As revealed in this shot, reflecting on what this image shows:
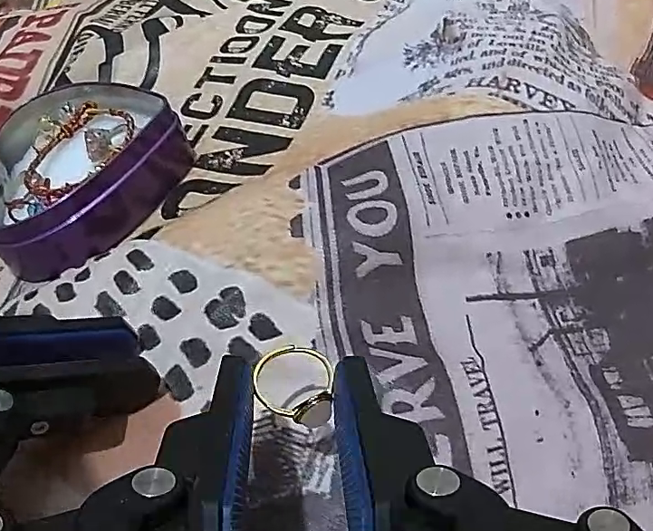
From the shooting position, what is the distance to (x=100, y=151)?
231 millimetres

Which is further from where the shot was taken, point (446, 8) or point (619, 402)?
point (446, 8)

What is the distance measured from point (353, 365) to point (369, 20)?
0.781 feet

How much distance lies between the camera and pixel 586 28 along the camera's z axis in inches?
11.46

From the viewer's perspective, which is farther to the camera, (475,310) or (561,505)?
(475,310)

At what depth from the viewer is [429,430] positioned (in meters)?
0.136

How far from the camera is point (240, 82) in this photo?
275 mm

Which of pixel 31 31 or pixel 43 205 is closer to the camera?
pixel 43 205

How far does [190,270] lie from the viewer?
6.77 inches

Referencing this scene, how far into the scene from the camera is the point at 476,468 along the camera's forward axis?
13.1 cm

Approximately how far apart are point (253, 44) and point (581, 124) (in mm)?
176

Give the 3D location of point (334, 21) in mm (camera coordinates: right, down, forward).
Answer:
(6, -136, 294)

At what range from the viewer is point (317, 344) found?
0.508ft

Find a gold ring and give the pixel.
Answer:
(293,390)

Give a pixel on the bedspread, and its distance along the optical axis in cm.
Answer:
[573,183], 19.5 cm

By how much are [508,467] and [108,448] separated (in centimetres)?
10.6

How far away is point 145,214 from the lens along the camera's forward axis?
0.235m

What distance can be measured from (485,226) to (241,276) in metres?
0.083

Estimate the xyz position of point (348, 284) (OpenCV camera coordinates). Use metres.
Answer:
(0.007, 0.006, 0.169)
